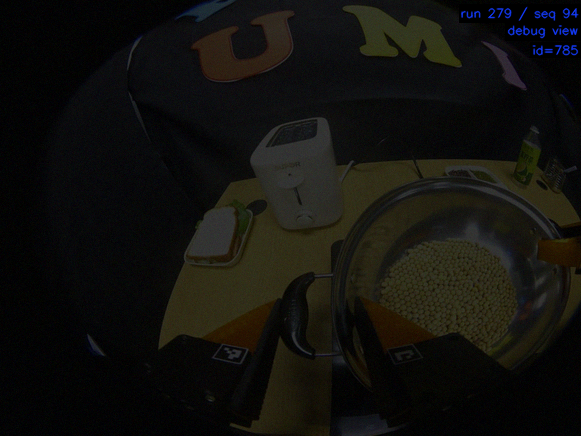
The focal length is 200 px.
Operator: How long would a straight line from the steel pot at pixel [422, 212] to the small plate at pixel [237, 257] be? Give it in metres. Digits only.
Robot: 0.287
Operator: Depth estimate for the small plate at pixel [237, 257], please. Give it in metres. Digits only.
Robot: 0.317
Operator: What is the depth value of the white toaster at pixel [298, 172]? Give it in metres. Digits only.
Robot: 0.255
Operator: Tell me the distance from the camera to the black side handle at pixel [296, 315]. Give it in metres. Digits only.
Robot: 0.119
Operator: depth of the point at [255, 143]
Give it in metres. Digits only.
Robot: 0.536
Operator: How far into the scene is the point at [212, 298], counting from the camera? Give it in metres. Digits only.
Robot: 0.277
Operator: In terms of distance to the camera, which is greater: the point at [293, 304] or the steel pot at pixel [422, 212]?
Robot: steel pot at pixel [422, 212]
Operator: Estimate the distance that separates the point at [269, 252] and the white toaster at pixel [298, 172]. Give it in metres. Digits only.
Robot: 0.158
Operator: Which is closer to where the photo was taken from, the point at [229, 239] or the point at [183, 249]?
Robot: point at [229, 239]
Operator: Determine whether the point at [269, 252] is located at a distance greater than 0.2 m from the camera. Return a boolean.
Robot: True
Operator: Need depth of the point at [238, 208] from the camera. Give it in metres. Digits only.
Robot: 0.400
